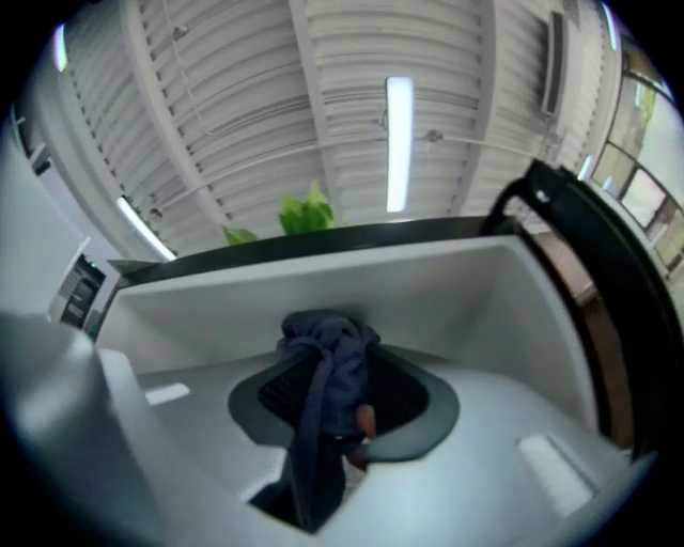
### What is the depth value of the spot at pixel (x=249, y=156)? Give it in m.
roughly 1.340 m

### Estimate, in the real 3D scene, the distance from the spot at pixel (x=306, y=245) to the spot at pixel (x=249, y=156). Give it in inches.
roughly 76.8 in

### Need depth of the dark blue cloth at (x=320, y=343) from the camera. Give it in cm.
roughly 9.9 cm

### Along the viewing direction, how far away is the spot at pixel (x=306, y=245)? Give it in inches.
roughly 3.4 in

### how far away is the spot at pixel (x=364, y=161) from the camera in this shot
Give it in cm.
roughly 152.6 cm

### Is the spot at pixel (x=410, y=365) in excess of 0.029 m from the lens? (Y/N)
Y

